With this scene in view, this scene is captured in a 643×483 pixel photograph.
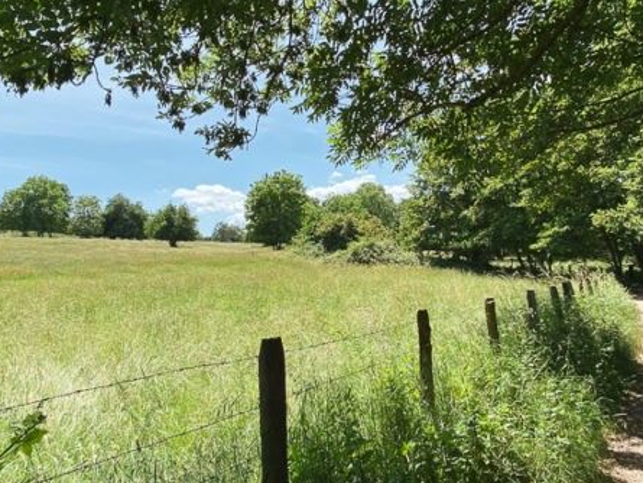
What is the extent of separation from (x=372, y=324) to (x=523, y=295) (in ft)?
15.1

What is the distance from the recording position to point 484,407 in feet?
15.5

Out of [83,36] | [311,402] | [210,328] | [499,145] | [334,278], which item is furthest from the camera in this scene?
[334,278]

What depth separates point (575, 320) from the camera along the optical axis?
865 centimetres

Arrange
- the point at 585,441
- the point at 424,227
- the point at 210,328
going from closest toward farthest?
the point at 585,441, the point at 210,328, the point at 424,227

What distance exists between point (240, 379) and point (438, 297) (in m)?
10.1

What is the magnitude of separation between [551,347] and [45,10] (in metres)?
6.71

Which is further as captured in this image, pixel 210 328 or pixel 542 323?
pixel 210 328

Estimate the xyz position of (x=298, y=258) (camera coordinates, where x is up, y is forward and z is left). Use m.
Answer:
(-1.21, 45.14, 1.86)

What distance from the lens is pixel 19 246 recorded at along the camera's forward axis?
49.1m

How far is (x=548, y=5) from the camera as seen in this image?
167 inches

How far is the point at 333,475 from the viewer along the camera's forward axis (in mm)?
3428

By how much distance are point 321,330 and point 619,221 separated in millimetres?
14438

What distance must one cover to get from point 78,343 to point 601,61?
920 centimetres

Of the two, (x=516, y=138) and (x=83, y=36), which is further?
(x=516, y=138)

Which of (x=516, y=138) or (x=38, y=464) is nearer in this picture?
(x=38, y=464)

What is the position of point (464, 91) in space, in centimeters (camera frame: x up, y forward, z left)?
(128, 456, -122)

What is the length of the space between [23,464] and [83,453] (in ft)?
1.35

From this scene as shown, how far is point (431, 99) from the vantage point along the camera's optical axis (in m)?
4.46

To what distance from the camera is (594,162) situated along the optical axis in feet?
26.4

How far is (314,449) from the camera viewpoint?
3576mm

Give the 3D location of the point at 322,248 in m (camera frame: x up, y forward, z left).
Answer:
(-0.39, 45.77, -0.16)

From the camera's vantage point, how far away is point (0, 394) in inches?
237
